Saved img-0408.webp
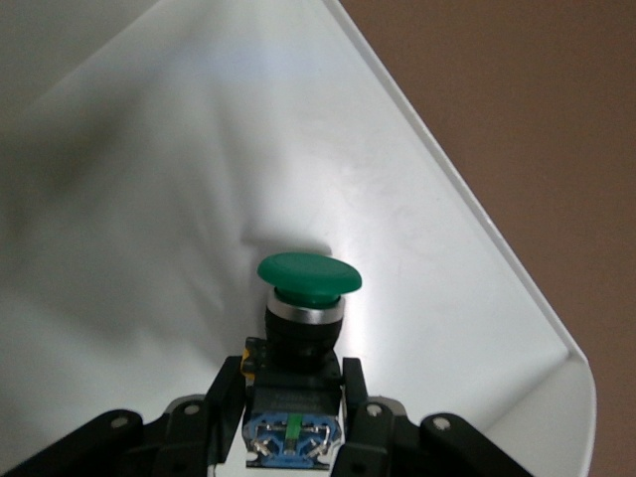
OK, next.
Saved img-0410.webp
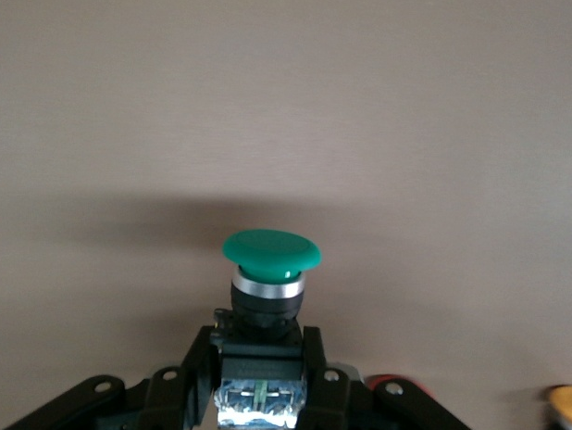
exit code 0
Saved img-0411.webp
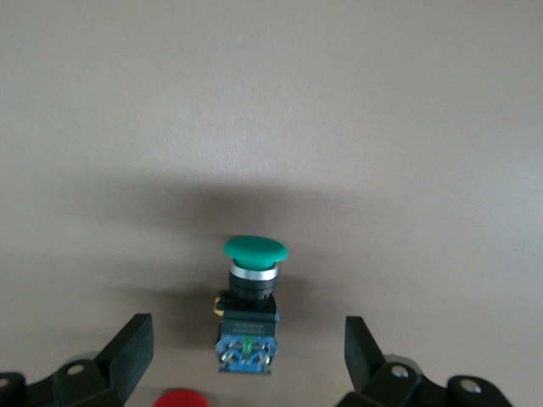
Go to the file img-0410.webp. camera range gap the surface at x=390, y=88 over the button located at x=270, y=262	85 mm
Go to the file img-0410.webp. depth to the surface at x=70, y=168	203 mm
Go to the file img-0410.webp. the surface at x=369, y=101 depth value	217 mm
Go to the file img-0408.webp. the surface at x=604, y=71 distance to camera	192 mm
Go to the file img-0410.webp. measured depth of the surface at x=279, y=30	208 mm
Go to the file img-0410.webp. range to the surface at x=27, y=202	202 mm
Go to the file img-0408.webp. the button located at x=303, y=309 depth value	136 mm
